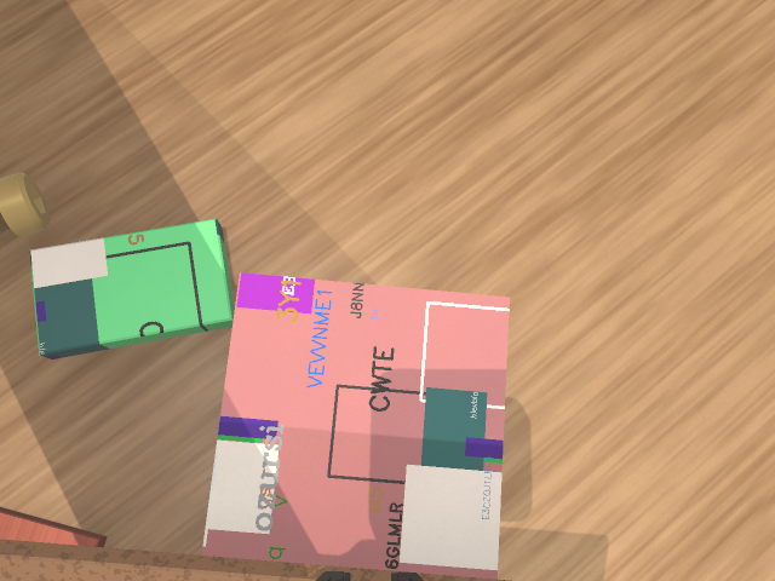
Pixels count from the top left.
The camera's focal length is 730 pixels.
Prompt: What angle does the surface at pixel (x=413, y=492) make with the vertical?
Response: 90 degrees

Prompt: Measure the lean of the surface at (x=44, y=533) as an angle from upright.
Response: 90 degrees

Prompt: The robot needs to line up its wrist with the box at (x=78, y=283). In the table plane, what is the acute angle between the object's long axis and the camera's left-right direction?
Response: 11 degrees

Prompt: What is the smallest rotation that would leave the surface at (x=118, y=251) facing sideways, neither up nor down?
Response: 90 degrees

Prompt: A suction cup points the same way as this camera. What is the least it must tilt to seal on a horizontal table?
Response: 14 degrees

